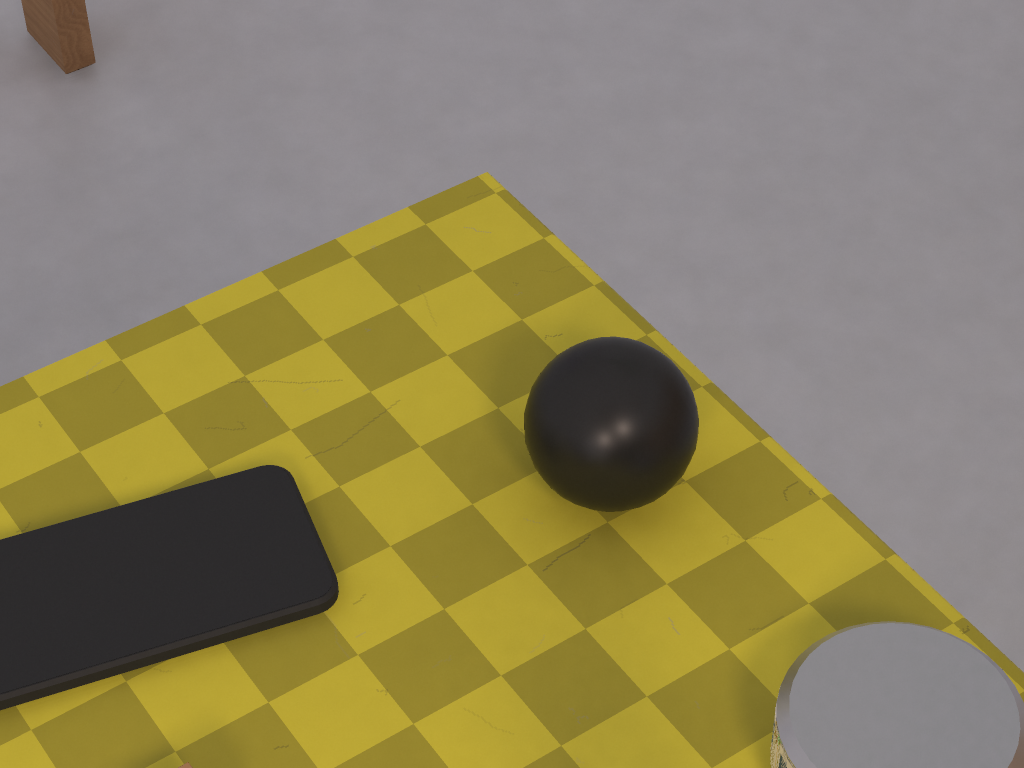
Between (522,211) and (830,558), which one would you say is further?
(522,211)

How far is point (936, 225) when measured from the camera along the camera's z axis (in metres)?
2.15

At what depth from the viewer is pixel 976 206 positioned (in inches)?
85.29

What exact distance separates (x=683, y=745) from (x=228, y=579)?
18.0cm

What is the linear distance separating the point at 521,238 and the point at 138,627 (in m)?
0.26

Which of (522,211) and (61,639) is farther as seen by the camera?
(522,211)

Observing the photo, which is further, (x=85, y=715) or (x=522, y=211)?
(x=522, y=211)

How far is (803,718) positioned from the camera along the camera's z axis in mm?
733

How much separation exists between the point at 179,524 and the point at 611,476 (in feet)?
0.55

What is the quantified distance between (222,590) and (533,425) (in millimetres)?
131

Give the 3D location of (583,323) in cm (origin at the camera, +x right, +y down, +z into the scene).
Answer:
(3.0, -2.6, 92.2)

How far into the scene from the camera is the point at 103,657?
78.8cm

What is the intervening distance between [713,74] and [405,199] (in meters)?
0.38

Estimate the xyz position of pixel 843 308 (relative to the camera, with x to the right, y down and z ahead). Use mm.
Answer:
(313, -71, 2063)

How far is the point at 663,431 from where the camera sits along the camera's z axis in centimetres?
80.5

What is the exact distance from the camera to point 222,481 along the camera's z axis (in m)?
0.85

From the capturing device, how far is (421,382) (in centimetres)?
89.7

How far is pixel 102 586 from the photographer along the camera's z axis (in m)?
0.81

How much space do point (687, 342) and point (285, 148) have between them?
49.1 cm

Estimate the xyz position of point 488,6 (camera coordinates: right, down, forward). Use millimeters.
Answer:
(-26, -417, 2415)

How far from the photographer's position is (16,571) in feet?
2.68
